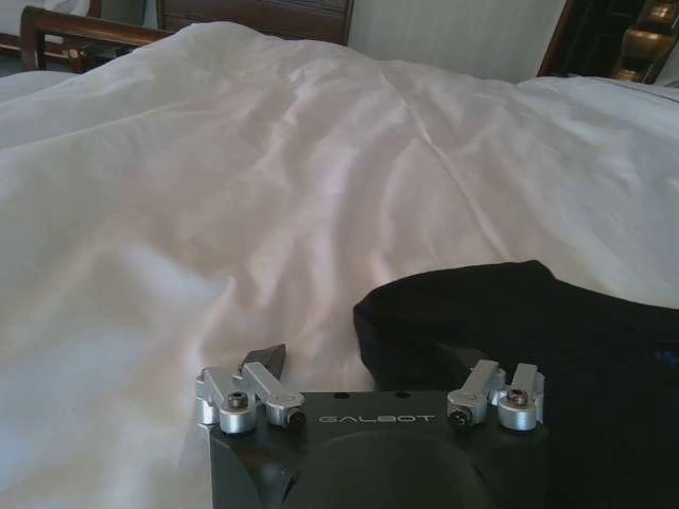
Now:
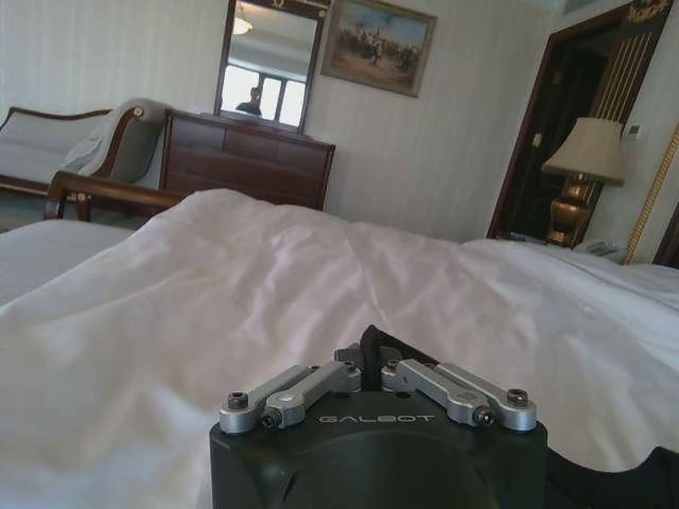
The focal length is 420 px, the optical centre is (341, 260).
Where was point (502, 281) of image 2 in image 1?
[576, 119]
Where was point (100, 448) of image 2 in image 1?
[32, 332]
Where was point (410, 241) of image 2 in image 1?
[456, 78]
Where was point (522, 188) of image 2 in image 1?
[584, 19]
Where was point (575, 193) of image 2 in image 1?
[660, 15]
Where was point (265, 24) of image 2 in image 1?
out of view
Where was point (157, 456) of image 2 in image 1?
[129, 342]
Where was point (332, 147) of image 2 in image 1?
out of view
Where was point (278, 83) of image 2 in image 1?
out of view
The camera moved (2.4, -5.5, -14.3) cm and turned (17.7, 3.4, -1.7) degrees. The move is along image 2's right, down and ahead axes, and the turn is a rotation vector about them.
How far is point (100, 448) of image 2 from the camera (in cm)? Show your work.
Same point in image 1: (32, 332)
Lens distortion: small
Without the rotation = (32, 332) rotated by (-17.7, -3.4, 1.7) degrees = (-50, 474)
Shift in x = -50 - 100 = -150 px
Pixels from centre = -50 - 341 = -391 px
Depth = (focal length * move right - pixels from centre * move ahead) / shift = (420 * 2.4 - (-391) * (-14.3)) / (-150) = (1008 - 5591.3) / (-150) = -4583.3 / (-150) = 30.6 cm
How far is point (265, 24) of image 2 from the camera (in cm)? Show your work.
Same point in image 1: out of view, so can't triangulate
Estimated depth ~ 308.2 cm
